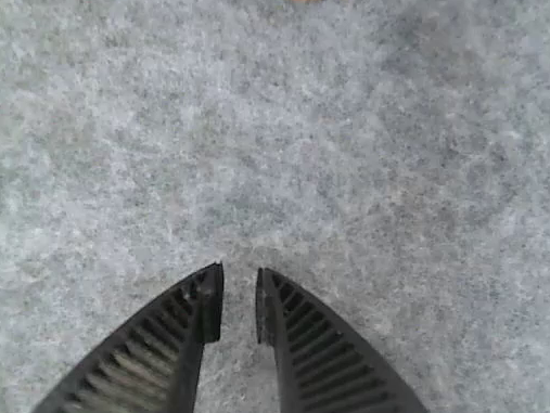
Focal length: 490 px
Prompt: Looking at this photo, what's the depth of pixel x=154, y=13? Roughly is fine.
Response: 143 millimetres

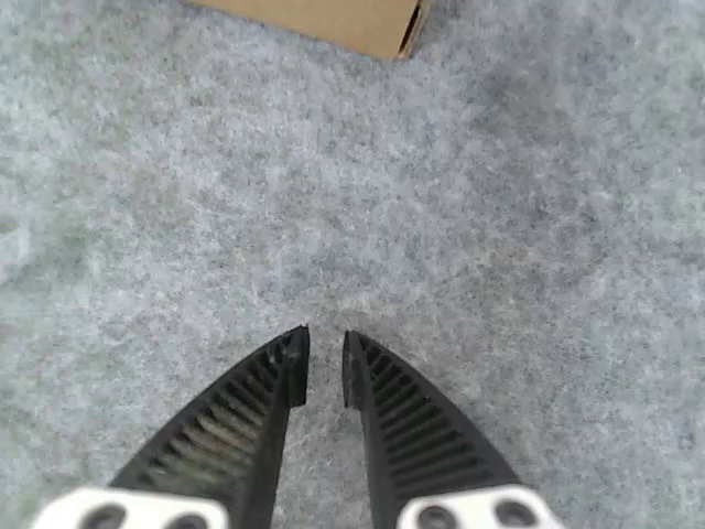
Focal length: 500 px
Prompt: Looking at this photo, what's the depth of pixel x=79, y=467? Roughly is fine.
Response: 130 millimetres

